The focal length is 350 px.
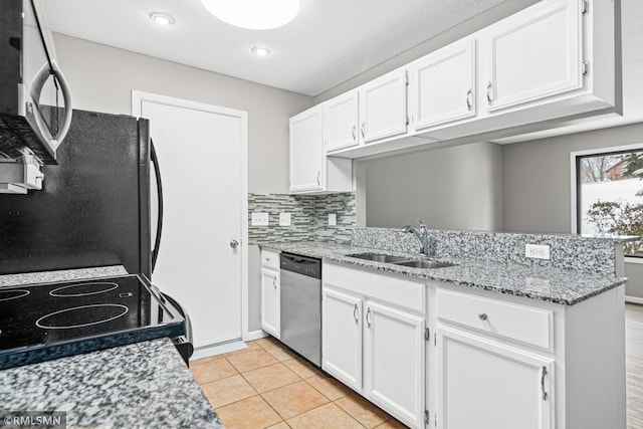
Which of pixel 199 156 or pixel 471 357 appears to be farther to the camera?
pixel 199 156

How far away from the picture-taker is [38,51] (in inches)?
27.1

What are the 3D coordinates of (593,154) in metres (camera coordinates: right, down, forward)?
(2.47, -0.55, 3.15)

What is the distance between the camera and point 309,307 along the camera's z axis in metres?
2.56

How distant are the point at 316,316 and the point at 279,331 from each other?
0.62 meters

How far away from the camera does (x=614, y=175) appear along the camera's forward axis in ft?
11.0

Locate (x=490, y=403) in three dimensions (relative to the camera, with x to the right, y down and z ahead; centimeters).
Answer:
(69, 77, 141)

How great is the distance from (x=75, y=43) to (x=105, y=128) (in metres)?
1.10

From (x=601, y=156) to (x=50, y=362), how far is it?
13.5 ft

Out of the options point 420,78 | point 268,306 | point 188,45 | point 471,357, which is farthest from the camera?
point 268,306

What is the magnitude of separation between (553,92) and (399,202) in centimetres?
167

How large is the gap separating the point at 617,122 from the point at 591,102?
228 centimetres

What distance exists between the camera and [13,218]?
1.61 m

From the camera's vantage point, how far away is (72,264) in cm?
173

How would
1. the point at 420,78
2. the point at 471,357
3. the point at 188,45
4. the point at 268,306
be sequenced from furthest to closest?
the point at 268,306
the point at 188,45
the point at 420,78
the point at 471,357

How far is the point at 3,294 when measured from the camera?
3.96 ft

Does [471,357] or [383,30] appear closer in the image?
[471,357]

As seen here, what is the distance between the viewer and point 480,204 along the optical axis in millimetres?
2750

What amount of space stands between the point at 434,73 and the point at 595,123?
0.87 metres

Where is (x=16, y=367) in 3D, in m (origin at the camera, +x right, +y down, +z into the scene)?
(-0.61, 0.31, 0.69)

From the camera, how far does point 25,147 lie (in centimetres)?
79

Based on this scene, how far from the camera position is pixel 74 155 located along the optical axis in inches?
69.4

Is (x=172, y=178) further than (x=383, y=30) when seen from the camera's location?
Yes
